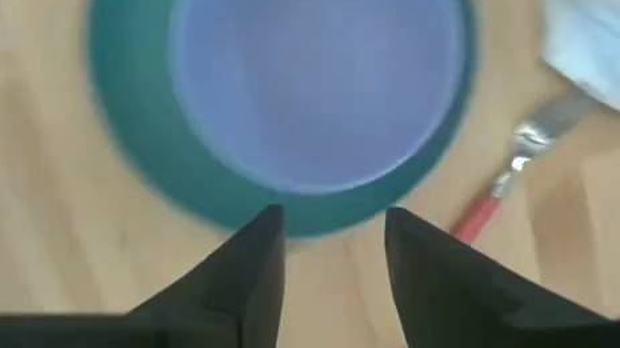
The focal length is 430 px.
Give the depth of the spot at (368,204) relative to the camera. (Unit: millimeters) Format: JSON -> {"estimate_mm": 309}
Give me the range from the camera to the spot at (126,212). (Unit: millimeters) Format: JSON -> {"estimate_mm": 308}
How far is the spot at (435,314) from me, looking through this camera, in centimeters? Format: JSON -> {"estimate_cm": 7.8}
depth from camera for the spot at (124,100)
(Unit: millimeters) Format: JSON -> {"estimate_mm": 282}
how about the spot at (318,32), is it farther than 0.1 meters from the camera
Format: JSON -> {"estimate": true}
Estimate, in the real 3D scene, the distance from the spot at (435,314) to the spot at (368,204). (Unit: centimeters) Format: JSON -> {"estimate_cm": 23.2}
